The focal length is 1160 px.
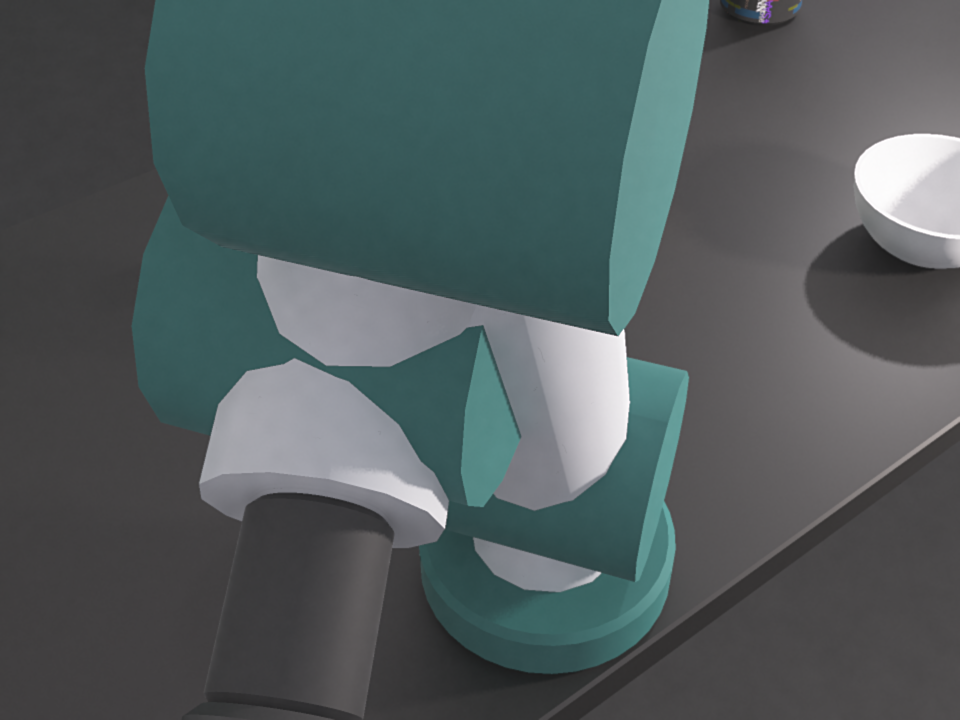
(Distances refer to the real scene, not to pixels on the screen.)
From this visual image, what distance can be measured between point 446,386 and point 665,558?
0.980ft

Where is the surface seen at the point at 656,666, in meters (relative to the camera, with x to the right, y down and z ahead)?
(0.214, 0.372, 1.409)

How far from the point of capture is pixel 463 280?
0.279 meters

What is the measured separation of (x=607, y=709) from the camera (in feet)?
4.493

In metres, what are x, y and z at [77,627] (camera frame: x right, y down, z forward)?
(-0.216, 0.144, 0.623)

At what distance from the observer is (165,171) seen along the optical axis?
0.282m

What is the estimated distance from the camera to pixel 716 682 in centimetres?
139.2

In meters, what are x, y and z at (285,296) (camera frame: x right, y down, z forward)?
(-0.057, -0.019, 0.343)

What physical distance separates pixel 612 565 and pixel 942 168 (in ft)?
1.581

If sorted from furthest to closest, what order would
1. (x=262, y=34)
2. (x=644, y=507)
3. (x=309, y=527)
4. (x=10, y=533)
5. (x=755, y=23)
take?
(x=755, y=23) → (x=10, y=533) → (x=644, y=507) → (x=309, y=527) → (x=262, y=34)

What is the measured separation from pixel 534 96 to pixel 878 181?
672mm

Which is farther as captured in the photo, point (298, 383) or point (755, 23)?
point (755, 23)

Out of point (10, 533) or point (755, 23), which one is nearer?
point (10, 533)

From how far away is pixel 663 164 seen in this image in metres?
0.303

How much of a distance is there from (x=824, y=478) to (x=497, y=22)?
50.6 centimetres

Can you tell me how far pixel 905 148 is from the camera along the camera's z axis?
848mm

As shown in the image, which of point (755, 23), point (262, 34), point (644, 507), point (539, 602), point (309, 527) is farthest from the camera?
point (755, 23)

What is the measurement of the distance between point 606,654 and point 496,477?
0.223 meters

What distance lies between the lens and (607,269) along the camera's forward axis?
25.7 cm

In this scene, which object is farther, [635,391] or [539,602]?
[539,602]

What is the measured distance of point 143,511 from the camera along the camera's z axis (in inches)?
26.68

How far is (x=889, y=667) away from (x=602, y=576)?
3.111ft

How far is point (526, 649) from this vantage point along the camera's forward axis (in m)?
0.581
